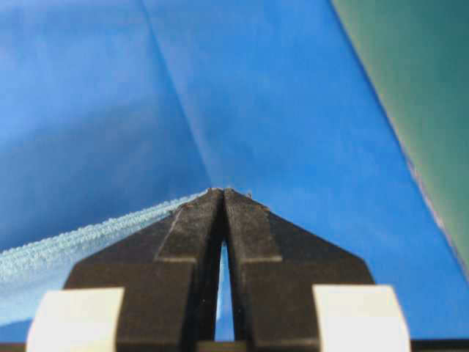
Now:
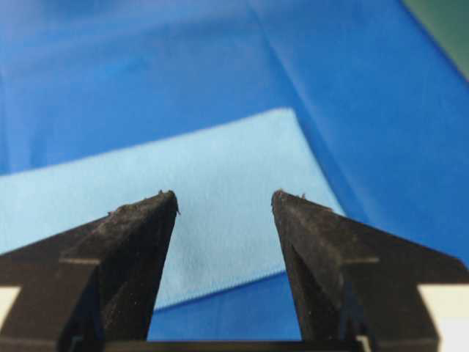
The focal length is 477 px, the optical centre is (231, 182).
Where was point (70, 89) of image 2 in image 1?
out of view
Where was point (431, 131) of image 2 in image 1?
[301, 176]
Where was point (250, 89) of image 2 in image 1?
[79, 106]
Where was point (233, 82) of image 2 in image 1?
[55, 94]
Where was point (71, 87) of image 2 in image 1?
out of view
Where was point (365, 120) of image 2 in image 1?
[225, 160]
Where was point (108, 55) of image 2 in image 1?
out of view
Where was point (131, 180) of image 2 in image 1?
out of view
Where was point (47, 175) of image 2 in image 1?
out of view
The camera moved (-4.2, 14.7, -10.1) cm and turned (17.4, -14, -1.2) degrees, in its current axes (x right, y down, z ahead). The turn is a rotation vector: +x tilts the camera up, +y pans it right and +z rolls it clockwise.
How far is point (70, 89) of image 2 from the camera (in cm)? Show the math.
Match in image 1: out of view, so can't triangulate
Depth by eye: about 49.2 cm
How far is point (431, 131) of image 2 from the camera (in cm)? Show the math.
Match in image 1: (301, 176)
Lens distortion: small
Without the rotation = (301, 176) rotated by (-17.4, 14, 1.2) degrees = (433, 334)
Parallax in y = 334 - 131 = 203 px
Pixels from centre = 334 - 182 = 152 px
Depth = (focal length * move down - pixels from centre * move ahead) / parallax = (477 * 14.7 - 152 * (-10.1)) / 203 = (7011.9 - (-1535.2)) / 203 = 8547.1 / 203 = 42.1 cm
